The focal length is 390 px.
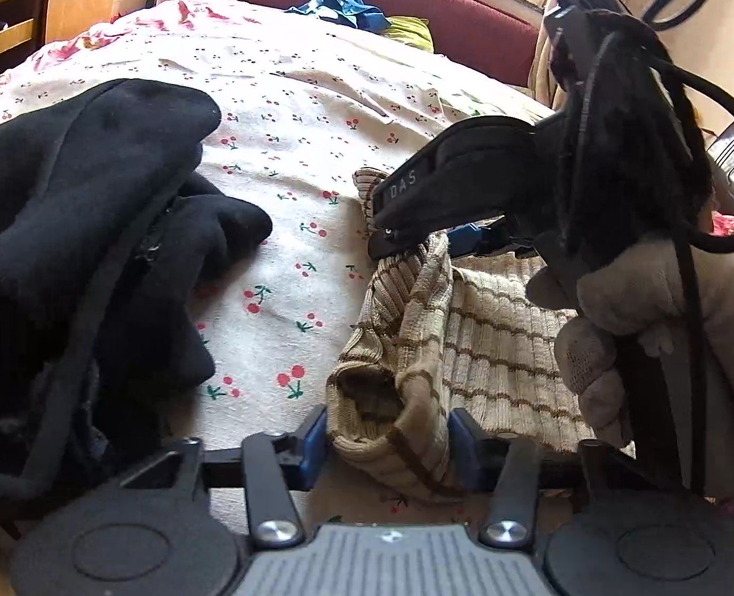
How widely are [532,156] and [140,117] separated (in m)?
0.170

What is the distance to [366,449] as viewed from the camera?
121mm

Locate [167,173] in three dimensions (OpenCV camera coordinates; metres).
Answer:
(-0.085, -0.054, 0.145)

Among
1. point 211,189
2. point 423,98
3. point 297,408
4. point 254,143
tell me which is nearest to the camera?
point 297,408

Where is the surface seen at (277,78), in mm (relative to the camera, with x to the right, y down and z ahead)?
(-100, -240, 372)

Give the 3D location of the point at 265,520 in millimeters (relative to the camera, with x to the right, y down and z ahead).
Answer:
(-19, 40, 62)

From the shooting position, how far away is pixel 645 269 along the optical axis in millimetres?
86

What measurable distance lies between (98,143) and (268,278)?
11.3 centimetres

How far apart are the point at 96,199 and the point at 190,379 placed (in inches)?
2.93

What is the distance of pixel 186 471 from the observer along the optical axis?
74mm

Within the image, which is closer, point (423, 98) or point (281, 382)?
point (281, 382)

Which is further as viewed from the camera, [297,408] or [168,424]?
[297,408]

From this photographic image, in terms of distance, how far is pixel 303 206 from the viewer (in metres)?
0.258

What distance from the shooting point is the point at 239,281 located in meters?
0.193

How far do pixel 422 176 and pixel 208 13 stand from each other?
0.983m

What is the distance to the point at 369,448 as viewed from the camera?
0.396ft

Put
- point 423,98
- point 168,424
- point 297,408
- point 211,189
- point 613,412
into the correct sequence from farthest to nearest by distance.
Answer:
point 423,98, point 211,189, point 297,408, point 168,424, point 613,412

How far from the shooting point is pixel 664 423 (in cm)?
9.1

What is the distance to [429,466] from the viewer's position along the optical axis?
0.123 m

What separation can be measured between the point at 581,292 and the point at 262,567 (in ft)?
0.363

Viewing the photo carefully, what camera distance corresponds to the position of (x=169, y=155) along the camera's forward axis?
14.6 centimetres

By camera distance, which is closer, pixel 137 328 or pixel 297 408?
pixel 137 328

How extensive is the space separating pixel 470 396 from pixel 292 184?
18.7 cm
